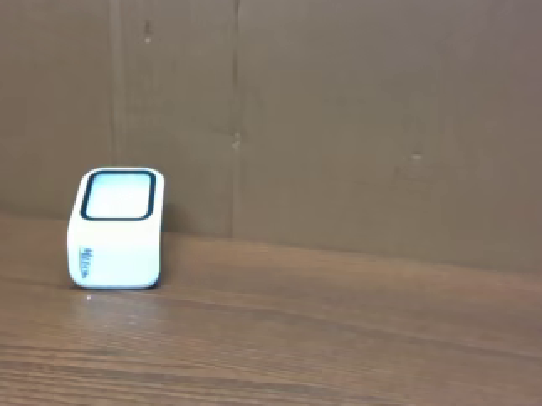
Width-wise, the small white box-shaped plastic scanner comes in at 3.4 inches.
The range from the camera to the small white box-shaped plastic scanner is 20.6 inches.
